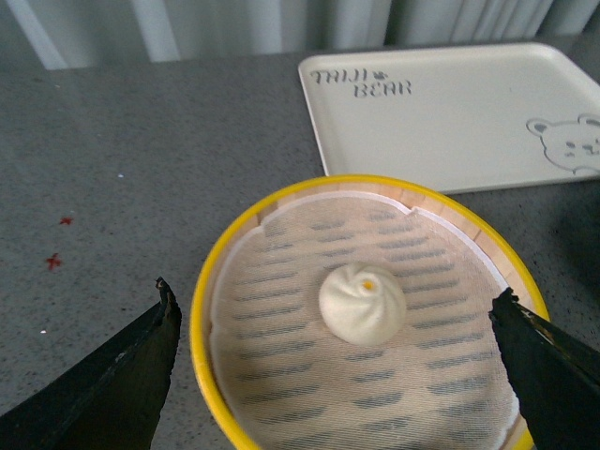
Would the hand remain short of the steamer basket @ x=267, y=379 following a 4.5 centimetres forward move along its axis? Answer yes or no.
Yes

Exercise: find the lateral displacement from the fingertips to the steamer basket. (Unit: centimetres)
left by 2.8

Homework: given the wrist camera view, must the robot's hand move up or down to point directly at the steamer basket?
down

